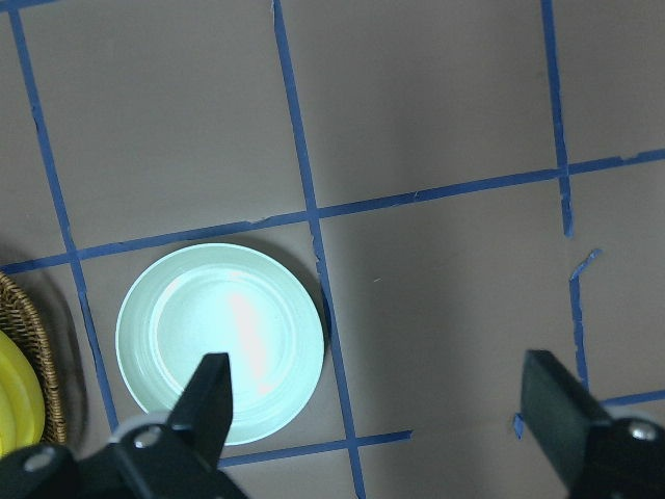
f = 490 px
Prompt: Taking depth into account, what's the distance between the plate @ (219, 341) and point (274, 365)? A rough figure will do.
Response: 59 mm

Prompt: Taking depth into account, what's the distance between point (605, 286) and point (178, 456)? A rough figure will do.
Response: 474 mm

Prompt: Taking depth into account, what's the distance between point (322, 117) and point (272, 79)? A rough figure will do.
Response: 57 mm

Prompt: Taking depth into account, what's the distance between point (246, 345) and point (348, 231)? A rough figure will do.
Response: 151 mm

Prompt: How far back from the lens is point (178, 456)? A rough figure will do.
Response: 95 mm

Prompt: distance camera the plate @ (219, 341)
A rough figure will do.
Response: 480 mm

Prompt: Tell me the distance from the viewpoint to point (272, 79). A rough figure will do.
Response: 445 mm

